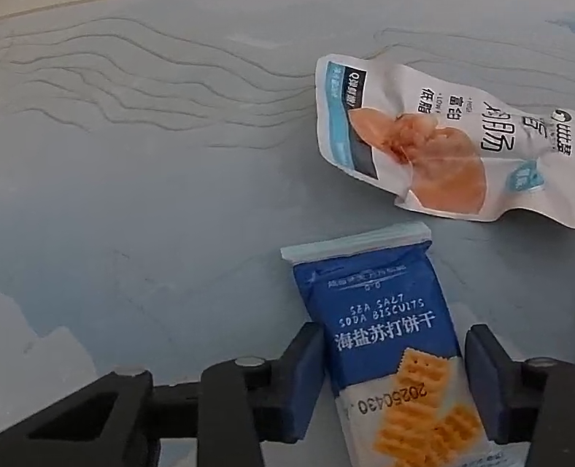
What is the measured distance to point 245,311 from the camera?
0.178m

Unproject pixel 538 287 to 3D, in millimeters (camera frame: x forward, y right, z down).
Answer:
(170, 84, 19)

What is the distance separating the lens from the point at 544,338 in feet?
0.529

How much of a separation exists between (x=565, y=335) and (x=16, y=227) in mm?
211

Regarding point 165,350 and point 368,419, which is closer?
point 368,419

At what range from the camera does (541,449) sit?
67mm

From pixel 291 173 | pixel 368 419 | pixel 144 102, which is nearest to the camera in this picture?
pixel 368 419

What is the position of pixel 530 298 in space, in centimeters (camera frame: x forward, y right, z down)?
(16.8, 8.0, 2.3)

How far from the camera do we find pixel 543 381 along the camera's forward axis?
91 millimetres

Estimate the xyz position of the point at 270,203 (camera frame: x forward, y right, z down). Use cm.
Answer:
(19.7, -0.6, -1.1)

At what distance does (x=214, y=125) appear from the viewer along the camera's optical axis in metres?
0.219

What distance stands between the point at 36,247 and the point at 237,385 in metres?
0.141

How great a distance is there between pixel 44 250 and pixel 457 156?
160mm

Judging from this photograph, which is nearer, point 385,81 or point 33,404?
point 33,404

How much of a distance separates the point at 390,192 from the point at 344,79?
56 mm

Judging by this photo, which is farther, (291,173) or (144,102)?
(144,102)

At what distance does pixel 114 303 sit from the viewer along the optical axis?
0.186m

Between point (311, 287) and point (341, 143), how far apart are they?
0.052 meters

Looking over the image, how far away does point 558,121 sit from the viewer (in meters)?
0.196

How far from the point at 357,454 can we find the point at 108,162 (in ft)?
0.492

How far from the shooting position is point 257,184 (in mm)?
202

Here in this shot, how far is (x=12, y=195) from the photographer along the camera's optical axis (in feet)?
0.707

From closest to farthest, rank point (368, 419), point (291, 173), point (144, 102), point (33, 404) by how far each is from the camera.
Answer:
point (368, 419), point (33, 404), point (291, 173), point (144, 102)
